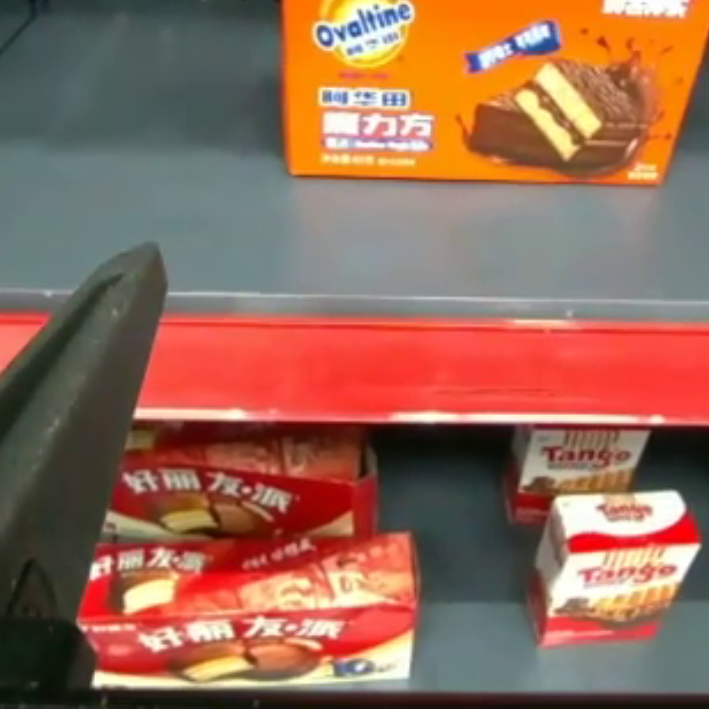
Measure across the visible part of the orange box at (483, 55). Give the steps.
Real size ≈ 18.0 cm
Opposite edges: (284, 47), (698, 64)
Apparent size = √((698 − 284)² + (64 − 47)²) = 414 px
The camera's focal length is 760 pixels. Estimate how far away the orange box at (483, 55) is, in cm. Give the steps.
Distance from the camera = focal length × real size / apparent size = 760 × 18.0 / 414 = 33.0 cm
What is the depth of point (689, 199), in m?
0.355
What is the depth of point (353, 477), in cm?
58.3
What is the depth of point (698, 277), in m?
0.308
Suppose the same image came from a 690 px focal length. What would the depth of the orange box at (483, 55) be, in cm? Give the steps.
Distance from the camera = focal length × real size / apparent size = 690 × 18.0 / 414 = 30.0 cm
